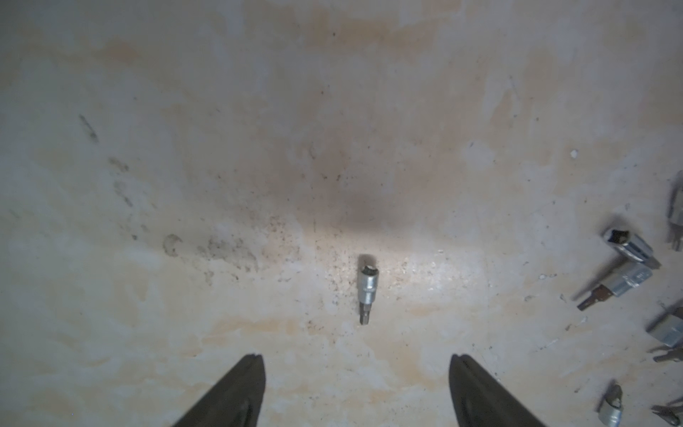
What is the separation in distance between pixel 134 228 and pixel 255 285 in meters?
0.065

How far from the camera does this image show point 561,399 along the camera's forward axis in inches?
6.93

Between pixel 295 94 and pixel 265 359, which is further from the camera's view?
pixel 265 359

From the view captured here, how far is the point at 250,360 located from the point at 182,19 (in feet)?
0.399

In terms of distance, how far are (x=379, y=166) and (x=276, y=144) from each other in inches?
1.91

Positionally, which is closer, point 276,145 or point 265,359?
point 276,145

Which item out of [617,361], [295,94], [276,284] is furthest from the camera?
[617,361]

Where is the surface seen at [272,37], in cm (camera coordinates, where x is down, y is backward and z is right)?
(-6.8, -9.5, -3.0)

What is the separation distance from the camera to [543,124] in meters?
0.110

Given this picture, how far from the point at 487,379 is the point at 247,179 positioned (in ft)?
0.403

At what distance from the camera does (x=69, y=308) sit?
0.134m

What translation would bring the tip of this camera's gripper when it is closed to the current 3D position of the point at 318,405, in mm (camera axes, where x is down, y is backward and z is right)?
(71, -74, -20)

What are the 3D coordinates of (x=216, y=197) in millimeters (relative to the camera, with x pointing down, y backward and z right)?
(-11, -116, -64)

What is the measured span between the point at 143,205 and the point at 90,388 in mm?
135

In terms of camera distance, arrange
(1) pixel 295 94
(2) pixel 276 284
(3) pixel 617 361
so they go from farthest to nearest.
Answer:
1. (3) pixel 617 361
2. (2) pixel 276 284
3. (1) pixel 295 94

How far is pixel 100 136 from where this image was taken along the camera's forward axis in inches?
4.12

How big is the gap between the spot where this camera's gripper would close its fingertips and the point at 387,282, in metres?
0.050

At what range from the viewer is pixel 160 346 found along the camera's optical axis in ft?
0.480

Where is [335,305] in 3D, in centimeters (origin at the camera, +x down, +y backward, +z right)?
(4.6, -14.1, -0.7)

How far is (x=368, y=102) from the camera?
0.342 ft

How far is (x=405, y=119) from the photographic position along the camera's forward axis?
107 millimetres

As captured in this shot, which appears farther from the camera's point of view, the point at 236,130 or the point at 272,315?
the point at 272,315

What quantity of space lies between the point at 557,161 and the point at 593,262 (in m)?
0.066

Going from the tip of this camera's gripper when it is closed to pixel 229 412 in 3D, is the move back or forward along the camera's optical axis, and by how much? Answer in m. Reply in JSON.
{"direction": "back", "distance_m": 0.032}

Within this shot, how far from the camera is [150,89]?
99 millimetres

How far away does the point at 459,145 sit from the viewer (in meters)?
0.112

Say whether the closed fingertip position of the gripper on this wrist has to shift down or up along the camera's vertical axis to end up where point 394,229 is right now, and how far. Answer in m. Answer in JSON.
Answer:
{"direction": "up", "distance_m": 0.046}
